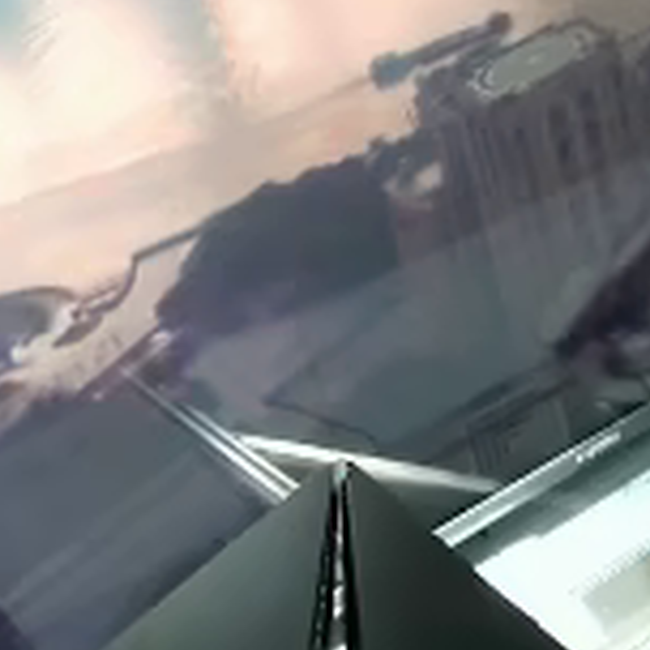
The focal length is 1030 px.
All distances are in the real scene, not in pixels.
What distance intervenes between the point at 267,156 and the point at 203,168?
0.088 ft

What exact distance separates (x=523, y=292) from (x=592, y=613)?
17.6 centimetres

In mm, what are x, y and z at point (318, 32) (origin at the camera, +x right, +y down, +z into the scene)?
(-2, -113, 400)

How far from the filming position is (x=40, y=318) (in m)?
0.38

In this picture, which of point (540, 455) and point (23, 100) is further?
point (540, 455)

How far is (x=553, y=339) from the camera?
1.592 feet

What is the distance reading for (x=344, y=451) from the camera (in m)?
0.45

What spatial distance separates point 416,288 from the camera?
0.45 metres

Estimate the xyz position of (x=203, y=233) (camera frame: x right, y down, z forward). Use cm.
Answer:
(-4.7, -3.5, 39.5)

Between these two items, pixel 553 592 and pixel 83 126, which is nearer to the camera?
pixel 83 126

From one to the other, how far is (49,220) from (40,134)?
1.18 inches

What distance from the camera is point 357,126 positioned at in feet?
1.36

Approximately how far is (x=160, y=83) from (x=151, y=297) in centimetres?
7.9

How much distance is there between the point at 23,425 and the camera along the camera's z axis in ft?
1.25

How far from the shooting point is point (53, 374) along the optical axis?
0.38 m

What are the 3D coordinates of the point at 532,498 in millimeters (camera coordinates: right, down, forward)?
(101, 84, 498)

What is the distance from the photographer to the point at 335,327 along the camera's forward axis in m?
0.43

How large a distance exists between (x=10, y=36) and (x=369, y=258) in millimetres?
165

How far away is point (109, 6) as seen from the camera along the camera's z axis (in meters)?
0.36

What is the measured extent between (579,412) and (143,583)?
22.6 centimetres
